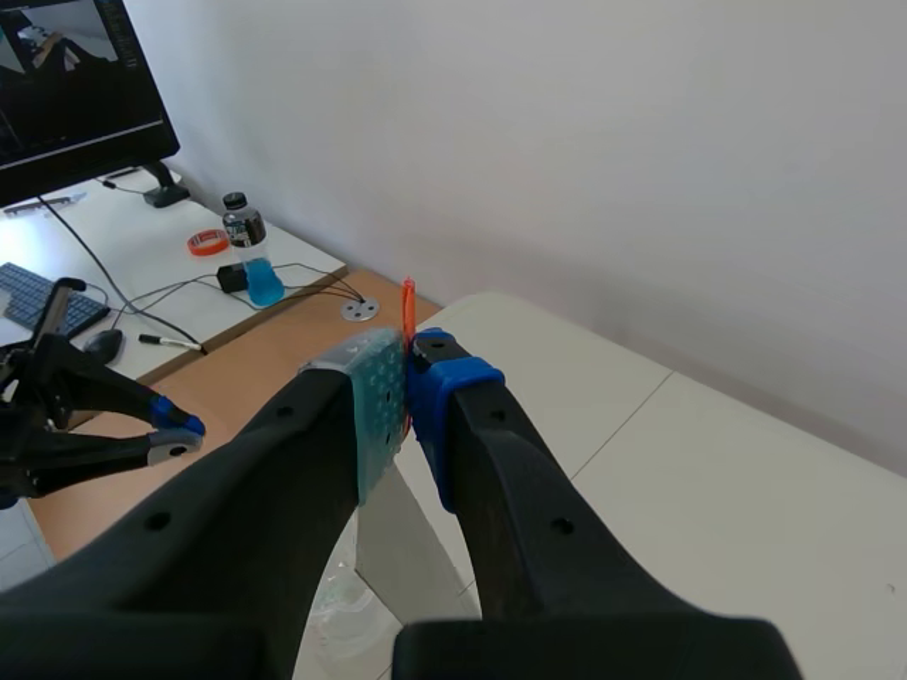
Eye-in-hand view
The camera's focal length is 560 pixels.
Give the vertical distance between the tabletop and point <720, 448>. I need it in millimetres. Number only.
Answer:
0
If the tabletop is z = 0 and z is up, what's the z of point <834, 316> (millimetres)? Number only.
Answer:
40
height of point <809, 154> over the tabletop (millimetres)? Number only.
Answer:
198
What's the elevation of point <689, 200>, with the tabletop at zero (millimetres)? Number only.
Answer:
123
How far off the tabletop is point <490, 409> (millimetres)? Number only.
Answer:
347
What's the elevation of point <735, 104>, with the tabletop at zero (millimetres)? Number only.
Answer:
232
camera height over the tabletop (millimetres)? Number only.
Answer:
417
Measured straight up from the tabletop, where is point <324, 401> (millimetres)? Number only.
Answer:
352
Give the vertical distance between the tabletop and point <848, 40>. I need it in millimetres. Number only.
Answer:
294
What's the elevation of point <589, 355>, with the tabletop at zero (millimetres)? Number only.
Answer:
0
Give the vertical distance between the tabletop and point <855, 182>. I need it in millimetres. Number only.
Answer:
181
